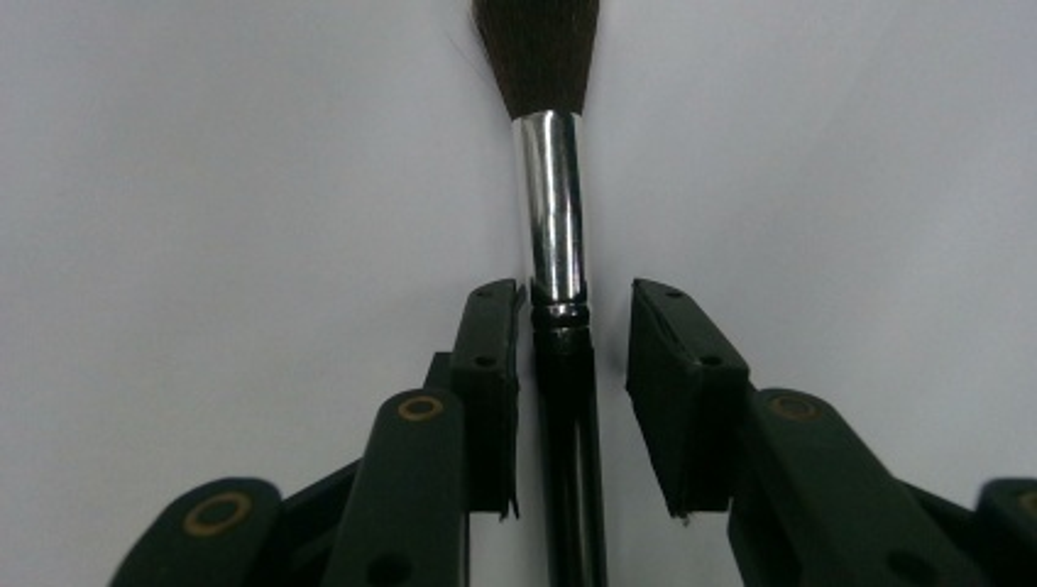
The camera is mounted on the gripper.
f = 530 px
> Give your best guess for how wide the silver ferrule is.
About 10 mm
> How long is the silver ferrule in actual size?
About 40 mm
> Depth of the silver ferrule from the viewer?
About 99 mm
> How far is the thin paintbrush from where the picture was taken?
About 98 mm
